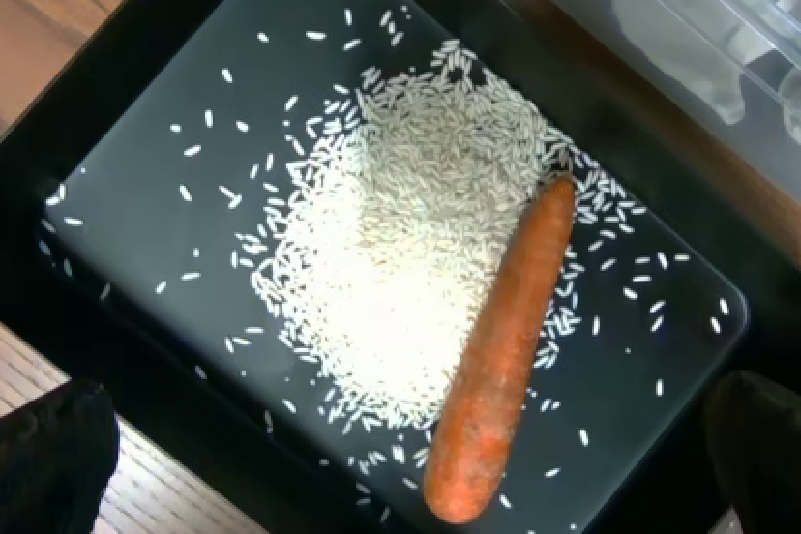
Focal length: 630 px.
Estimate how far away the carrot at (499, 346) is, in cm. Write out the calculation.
Real size ≈ 2.4 cm
Endpoints: (470, 338), (533, 357)
Apparent size = √((533 − 470)² + (357 − 338)²) = 66 px
Distance from the camera = focal length × real size ÷ apparent size = 630 × 2.4 ÷ 66 = 22.9 cm
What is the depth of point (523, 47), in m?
0.233
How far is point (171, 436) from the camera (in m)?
0.215
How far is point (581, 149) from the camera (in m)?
0.252
